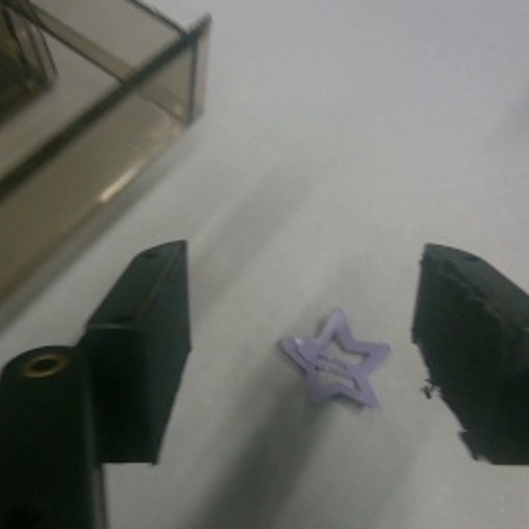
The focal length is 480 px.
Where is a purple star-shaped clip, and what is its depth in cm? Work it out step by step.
Position in the image: (307, 349)
Endpoints: (322, 327), (368, 405)
Apparent span = √((368 − 322)² + (405 − 327)²) = 91 px
True span ≈ 2.5 cm
Depth = focal length × true span / apparent span = 480 × 2.5 / 91 = 13.2 cm
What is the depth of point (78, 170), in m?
0.10
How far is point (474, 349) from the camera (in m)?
0.08
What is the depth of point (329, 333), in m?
0.14
